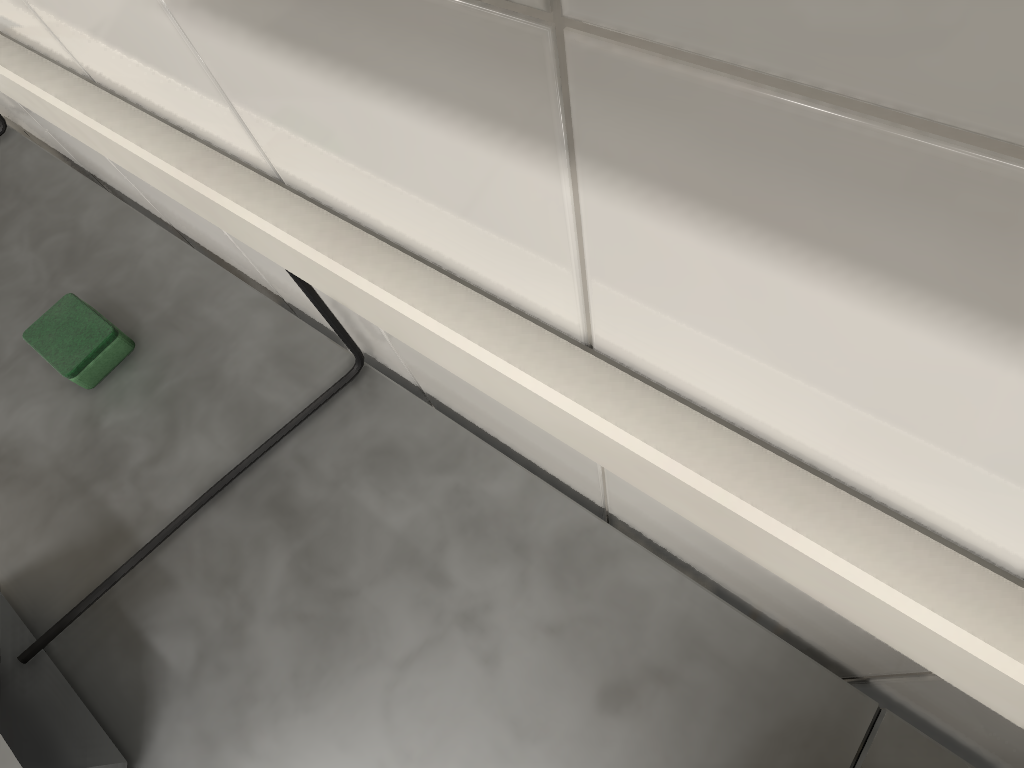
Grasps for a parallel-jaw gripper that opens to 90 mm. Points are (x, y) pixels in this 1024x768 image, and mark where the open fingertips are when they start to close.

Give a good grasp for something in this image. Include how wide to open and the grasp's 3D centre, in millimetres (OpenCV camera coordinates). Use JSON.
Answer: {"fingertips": [[52, 374], [118, 314]], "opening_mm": 86, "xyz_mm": [-445, -42, 628]}

